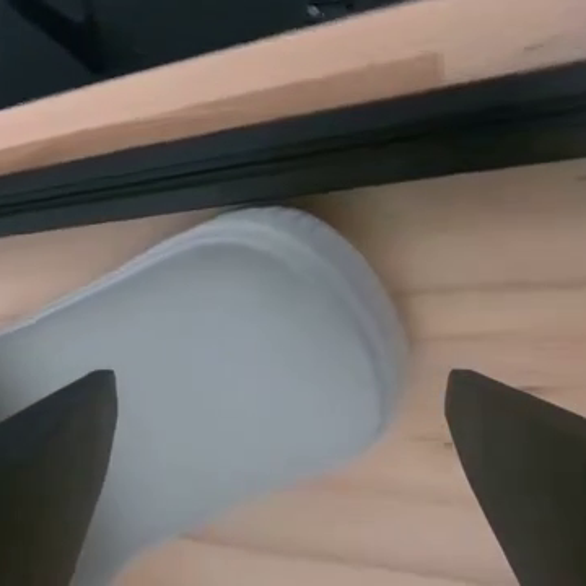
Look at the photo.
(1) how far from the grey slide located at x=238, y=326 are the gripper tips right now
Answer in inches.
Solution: 2.3in.
